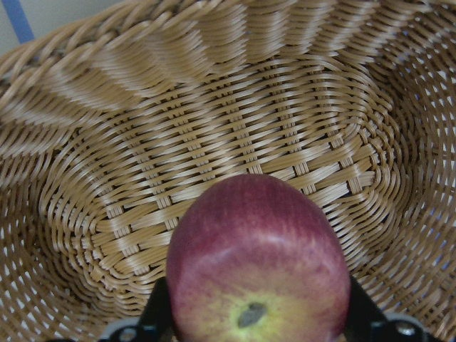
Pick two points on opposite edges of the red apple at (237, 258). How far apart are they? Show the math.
Physical size ≈ 6.7 cm
Opposite edges: (167, 258), (343, 258)
Apparent size = 343 - 167 = 176 px
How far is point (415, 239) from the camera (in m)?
0.241
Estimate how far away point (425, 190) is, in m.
0.239
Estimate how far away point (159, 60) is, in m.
0.181
